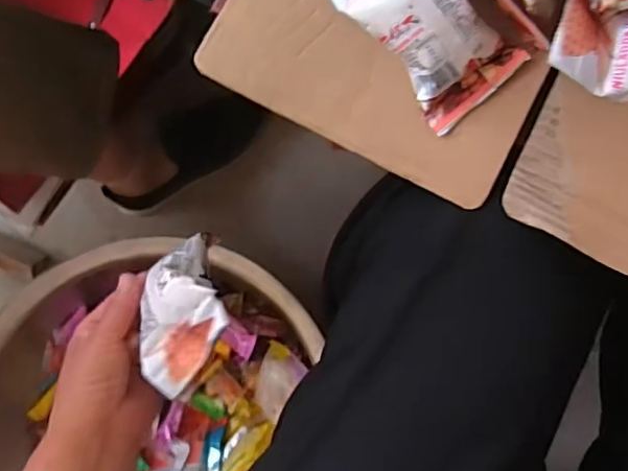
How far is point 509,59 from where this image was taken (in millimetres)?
357

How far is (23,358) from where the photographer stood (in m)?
0.79

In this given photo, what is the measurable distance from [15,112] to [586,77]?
482 mm

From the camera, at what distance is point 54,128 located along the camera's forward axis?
0.60m

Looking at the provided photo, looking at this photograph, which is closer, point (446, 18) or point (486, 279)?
point (446, 18)

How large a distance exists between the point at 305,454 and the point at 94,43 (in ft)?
1.39

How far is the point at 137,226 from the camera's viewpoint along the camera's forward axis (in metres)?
0.90

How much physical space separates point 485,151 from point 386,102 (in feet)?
0.24

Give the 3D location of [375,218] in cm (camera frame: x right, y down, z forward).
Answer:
(5.0, -1.4, 45.9)

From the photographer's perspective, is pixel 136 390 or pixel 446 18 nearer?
pixel 446 18

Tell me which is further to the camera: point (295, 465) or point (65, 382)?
point (65, 382)

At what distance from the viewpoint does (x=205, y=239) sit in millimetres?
523

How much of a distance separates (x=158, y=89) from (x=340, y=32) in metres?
0.44

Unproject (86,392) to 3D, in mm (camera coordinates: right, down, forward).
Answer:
(-161, 110, 473)

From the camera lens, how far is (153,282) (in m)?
0.49

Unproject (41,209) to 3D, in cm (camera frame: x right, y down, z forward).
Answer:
(-32.7, -3.7, 77.5)

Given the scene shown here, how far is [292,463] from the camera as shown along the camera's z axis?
1.290ft

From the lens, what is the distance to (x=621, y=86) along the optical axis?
0.31m

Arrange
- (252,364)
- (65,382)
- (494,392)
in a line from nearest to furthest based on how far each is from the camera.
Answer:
(494,392)
(65,382)
(252,364)

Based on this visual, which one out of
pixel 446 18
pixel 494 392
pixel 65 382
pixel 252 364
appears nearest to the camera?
pixel 446 18

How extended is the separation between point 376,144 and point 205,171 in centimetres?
53.3

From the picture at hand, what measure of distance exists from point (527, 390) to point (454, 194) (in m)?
0.14

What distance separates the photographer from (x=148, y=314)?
486 mm
